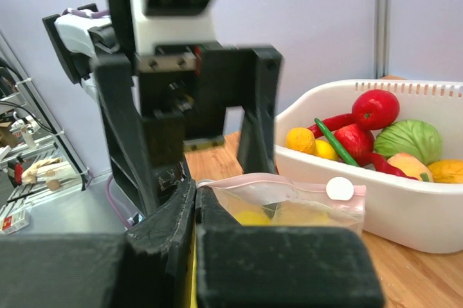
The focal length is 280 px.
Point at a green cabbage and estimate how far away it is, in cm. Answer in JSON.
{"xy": [410, 137], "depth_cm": 46.6}
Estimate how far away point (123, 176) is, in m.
0.212
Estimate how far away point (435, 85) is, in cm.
47.1
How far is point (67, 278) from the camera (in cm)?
3.1
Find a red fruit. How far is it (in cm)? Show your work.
Pixel: (376, 106)
Edges: (366, 91), (384, 127)
Apparent size = sqrt((384 - 366)^2 + (127 - 91)^2) = 40 px
Actual size: about 7.3 cm
Distance = focal length * actual size / apparent size = 280 * 7.3 / 40 = 51.1 cm
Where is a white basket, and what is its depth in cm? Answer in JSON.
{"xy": [426, 215], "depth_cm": 33.1}
